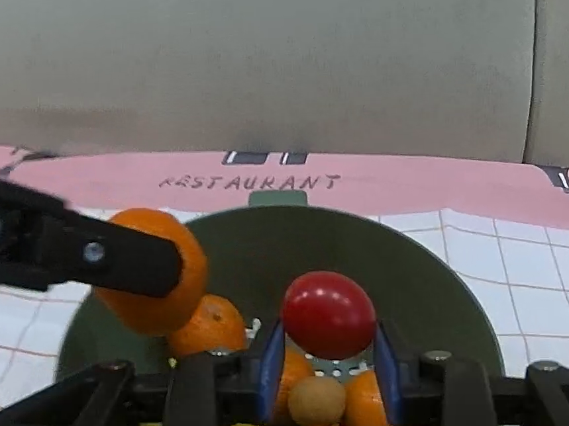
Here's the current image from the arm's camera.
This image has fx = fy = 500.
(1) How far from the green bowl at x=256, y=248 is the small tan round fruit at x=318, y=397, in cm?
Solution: 9.4
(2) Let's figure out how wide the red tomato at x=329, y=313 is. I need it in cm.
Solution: 2.7
